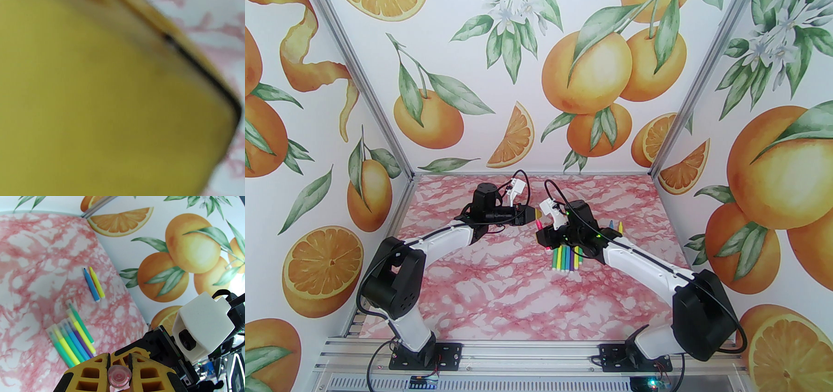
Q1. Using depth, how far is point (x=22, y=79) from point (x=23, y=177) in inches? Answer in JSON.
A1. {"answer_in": 0.4}

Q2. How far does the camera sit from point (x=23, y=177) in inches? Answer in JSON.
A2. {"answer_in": 1.3}

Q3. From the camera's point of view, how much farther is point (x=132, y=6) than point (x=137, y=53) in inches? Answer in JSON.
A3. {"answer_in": 1.0}

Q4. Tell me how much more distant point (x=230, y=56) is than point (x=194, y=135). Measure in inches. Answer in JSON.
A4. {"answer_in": 10.0}

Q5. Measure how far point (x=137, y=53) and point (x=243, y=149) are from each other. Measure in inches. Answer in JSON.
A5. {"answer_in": 9.3}

